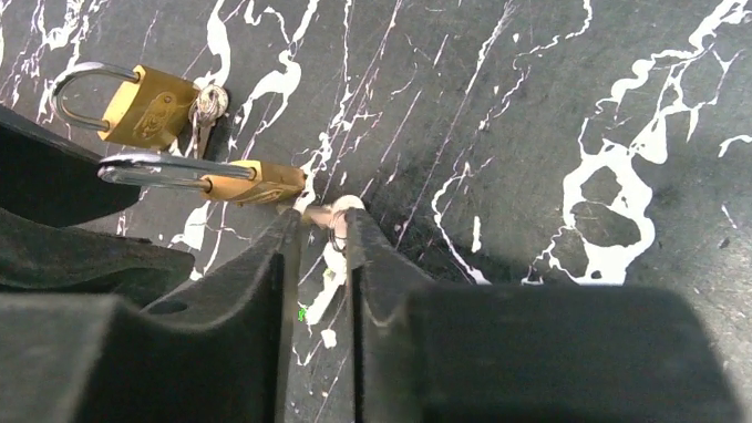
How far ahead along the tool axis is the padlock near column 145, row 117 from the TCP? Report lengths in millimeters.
The padlock near column 145, row 117: 64mm.
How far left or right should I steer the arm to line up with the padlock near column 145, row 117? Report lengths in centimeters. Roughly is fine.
8cm to the left, approximately.
